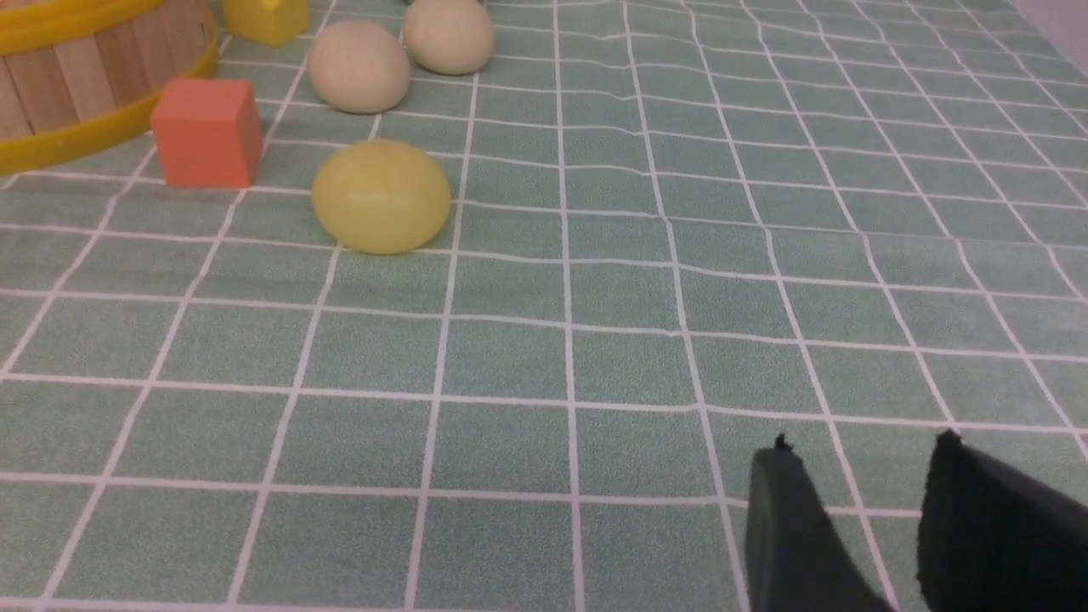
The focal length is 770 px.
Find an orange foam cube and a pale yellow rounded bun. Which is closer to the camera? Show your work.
Orange foam cube: pixel (206, 120), depth ≈ 32.6 cm
Pale yellow rounded bun: pixel (357, 65), depth ≈ 39.2 cm
Depths: 32.6 < 39.2
Closer: orange foam cube
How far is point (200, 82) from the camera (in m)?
0.35
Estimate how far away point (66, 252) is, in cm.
31.0
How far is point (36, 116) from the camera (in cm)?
33.5
